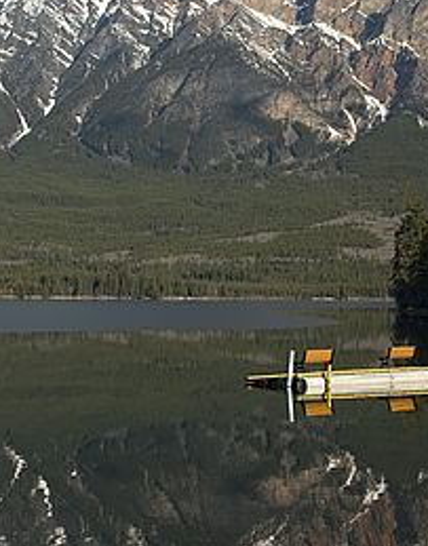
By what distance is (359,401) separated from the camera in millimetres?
61881

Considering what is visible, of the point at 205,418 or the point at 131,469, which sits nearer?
the point at 131,469

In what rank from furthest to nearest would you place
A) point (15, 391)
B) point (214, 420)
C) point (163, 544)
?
point (15, 391) → point (214, 420) → point (163, 544)

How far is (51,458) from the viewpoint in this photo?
44.6m

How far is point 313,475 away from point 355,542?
9878 millimetres

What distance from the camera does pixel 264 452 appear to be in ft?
149

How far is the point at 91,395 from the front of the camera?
66.0 meters

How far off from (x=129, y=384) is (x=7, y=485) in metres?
32.7

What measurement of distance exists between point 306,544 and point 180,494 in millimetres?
7767

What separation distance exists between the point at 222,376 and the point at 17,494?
39.2 metres

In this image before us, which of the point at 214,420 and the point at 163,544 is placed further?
the point at 214,420

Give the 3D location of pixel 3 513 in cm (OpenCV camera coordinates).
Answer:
(-533, 610, 3531)

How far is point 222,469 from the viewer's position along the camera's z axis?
137 feet

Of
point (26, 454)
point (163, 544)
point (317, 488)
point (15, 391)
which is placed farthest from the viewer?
point (15, 391)

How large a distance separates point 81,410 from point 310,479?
71.0 feet

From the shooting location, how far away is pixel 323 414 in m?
56.7

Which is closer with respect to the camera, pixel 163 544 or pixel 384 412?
pixel 163 544

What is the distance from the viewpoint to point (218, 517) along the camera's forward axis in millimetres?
34264

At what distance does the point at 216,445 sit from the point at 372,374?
1947 cm

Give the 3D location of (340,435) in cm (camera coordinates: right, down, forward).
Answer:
(460, 589, 4918)

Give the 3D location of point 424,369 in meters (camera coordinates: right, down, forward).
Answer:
(10.30, 4.75, 65.73)

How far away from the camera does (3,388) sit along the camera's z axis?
6900cm

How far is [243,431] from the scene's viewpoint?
167ft
